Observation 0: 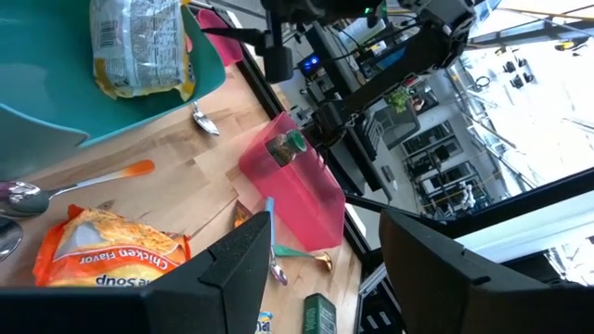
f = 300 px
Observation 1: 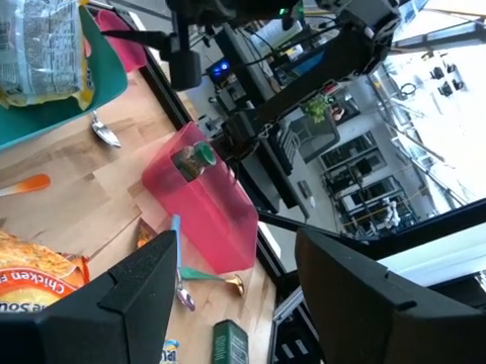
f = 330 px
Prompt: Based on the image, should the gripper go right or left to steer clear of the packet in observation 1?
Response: Right.

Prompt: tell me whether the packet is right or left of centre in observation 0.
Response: Left.

